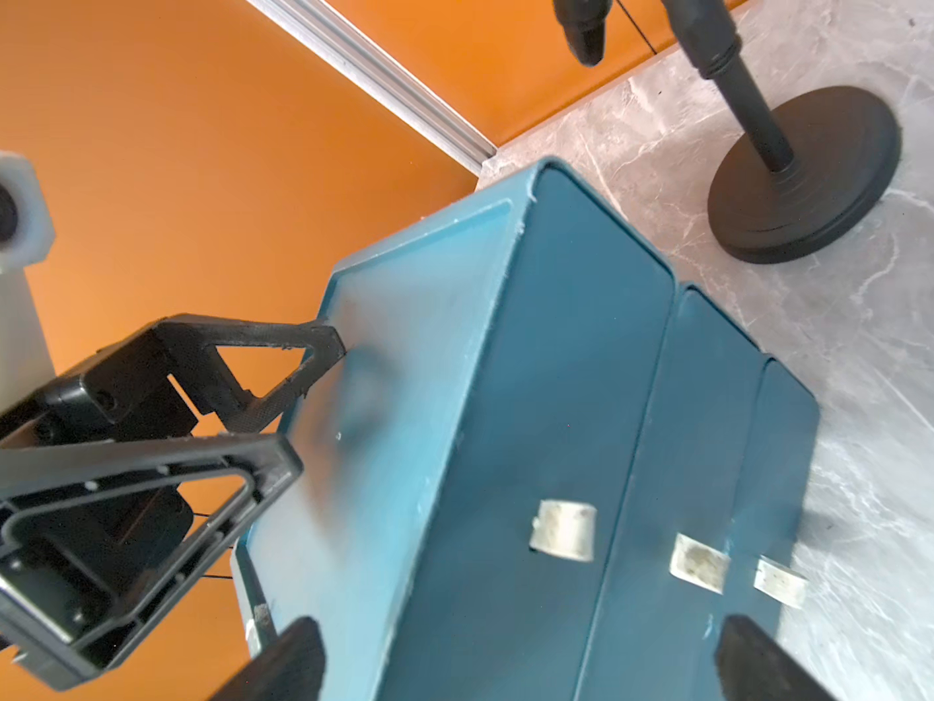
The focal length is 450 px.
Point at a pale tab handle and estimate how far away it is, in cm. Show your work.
Pixel: (561, 528)
Endpoints: (533, 525), (594, 534)
Span in pixels = √((594 − 533)² + (534 − 525)²) = 62 px
Physical span ≈ 1.8 cm
Distance = focal length × physical span / span in pixels = 450 × 1.8 / 62 = 13.1 cm
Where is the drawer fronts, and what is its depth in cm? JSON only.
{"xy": [553, 411], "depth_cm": 13.2}
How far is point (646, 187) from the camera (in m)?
0.429
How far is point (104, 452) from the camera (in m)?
0.124
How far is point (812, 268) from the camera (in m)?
0.285
